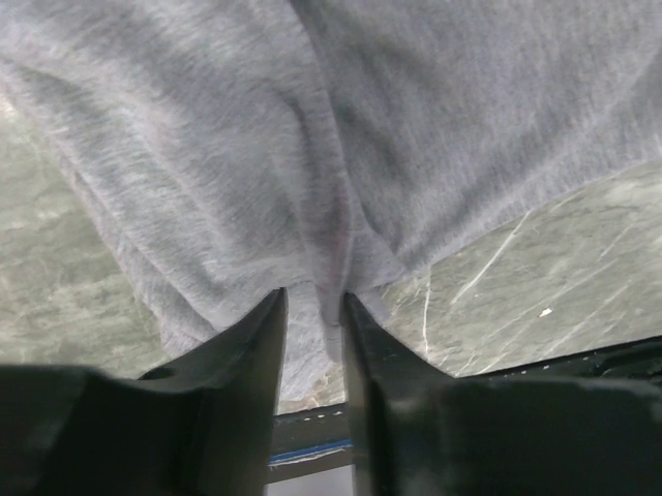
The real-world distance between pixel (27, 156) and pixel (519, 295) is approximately 0.260 metres.
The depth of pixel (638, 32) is 0.145 metres.
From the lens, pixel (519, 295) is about 0.256 metres away.
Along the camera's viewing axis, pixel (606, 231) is 0.228 metres out.
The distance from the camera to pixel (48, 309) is 0.184 metres.
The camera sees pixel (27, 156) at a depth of 0.134 metres.
